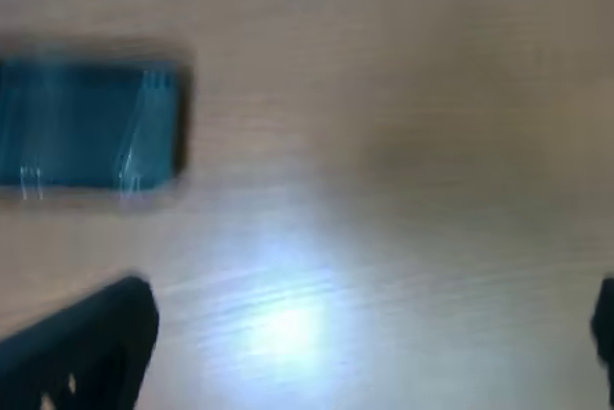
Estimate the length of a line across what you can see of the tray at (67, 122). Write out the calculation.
Real size ≈ 12.5 cm
Edge pixels: (63, 188), (68, 56)
Apparent size = sqrt((68 - 63)^2 + (188 - 56)^2) = 132 px
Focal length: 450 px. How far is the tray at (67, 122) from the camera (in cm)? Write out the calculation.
Depth = focal length * real size / apparent size = 450 * 12.5 / 132 = 42.6 cm
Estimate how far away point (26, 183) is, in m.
0.406
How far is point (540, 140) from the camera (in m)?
0.457
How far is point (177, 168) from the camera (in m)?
0.420
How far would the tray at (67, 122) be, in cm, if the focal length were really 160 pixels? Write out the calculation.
Depth = focal length * real size / apparent size = 160 * 12.5 / 132 = 15.2 cm
